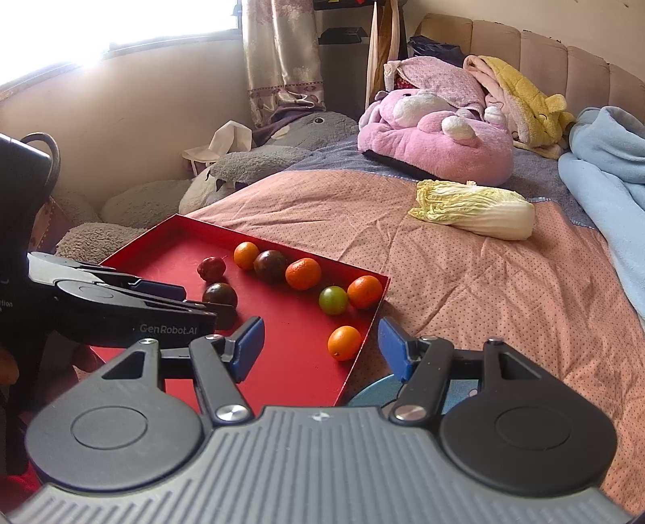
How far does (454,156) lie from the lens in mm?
504

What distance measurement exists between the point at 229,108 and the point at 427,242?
1.388 m

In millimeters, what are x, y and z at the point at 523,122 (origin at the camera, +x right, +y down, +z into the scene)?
(744, -479, 853)

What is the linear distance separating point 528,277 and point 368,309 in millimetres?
226

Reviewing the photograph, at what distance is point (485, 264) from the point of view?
14.41 inches

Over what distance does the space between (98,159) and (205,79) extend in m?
0.655

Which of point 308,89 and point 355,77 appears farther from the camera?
point 355,77

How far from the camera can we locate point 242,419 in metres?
0.054

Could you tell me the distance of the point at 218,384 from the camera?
66 mm

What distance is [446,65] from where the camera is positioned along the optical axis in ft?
3.450

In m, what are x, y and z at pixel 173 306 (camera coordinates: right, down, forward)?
(-0.078, 0.028, 0.144)

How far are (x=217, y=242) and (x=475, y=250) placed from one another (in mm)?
366

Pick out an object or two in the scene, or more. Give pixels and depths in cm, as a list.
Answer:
- blue bowl [375, 393]: 22.3 cm
- small orange fruit [344, 343]: 25.8 cm

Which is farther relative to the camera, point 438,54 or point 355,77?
point 355,77

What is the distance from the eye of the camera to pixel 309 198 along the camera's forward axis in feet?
1.702

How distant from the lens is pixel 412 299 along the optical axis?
0.338 metres

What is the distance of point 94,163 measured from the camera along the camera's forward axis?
91.4cm

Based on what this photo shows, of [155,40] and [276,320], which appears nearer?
[276,320]
